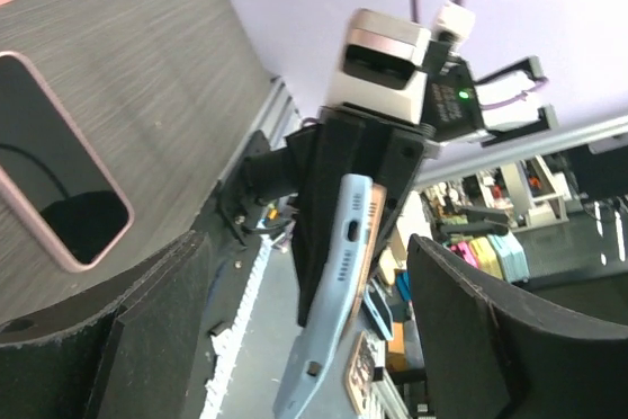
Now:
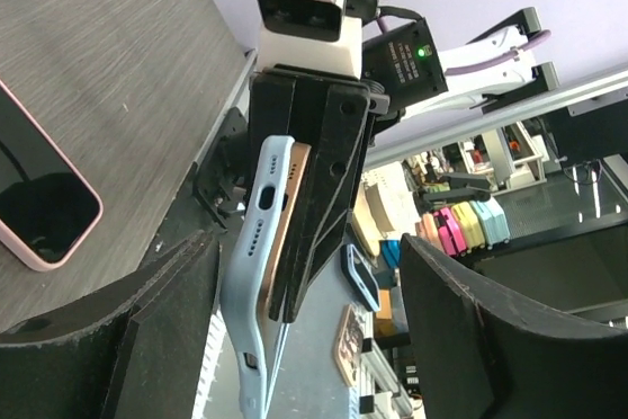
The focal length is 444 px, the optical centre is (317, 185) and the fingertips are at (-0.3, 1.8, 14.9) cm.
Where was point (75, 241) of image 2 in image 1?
[106, 246]
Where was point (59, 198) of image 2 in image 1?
[94, 204]
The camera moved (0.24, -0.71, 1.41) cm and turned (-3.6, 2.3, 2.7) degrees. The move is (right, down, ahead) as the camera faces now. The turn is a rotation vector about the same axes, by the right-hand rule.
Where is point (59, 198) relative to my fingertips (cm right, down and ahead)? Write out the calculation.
Same point in image 1: (94, 204)
Lens distortion: small, but the shift is too small to rely on once the turn is undone
Depth ≈ 30.9 cm
Right of the camera ≈ -18.2 cm
Down from the camera ≈ 1.0 cm
From the fingertips = (right, down, depth) − fingertips = (-18.2, 1.0, 30.9) − (-0.3, 1.8, 14.9) = (-17.9, -0.8, 16.0) cm
If I closed now, would that point be between the fingertips? no
